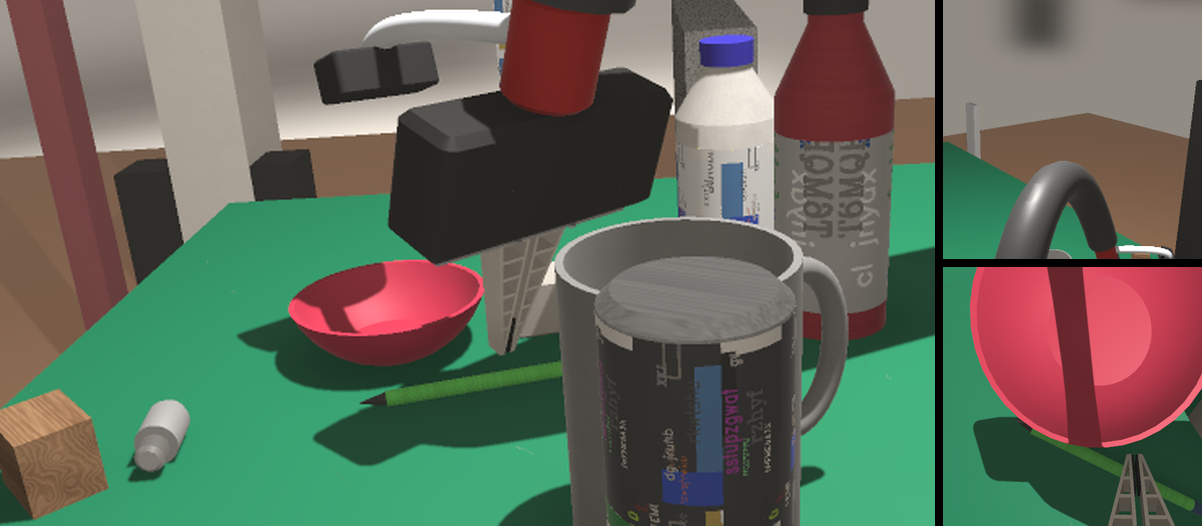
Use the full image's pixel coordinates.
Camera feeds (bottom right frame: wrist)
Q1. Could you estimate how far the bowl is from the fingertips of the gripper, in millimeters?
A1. Approximately 77 mm

